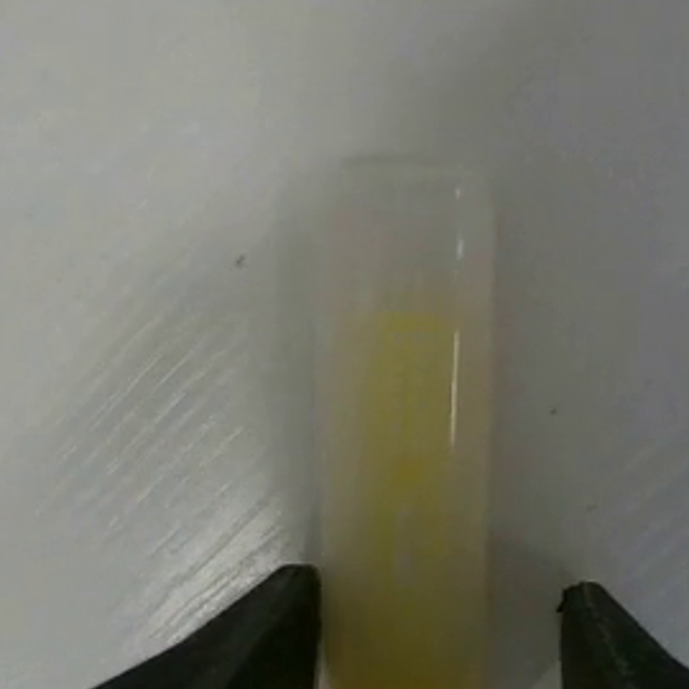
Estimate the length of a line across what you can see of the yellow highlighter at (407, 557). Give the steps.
True size: about 2.4 cm
Edges: (322, 557), (486, 557)
Apparent size = 486 - 322 = 164 px
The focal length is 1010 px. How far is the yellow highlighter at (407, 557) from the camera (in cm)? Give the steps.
Depth = focal length * true size / apparent size = 1010 * 2.4 / 164 = 14.8 cm
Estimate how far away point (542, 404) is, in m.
0.146
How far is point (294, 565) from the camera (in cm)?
14.9
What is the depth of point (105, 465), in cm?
15.1
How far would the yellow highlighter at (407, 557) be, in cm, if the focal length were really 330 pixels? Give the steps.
Depth = focal length * true size / apparent size = 330 * 2.4 / 164 = 4.8 cm
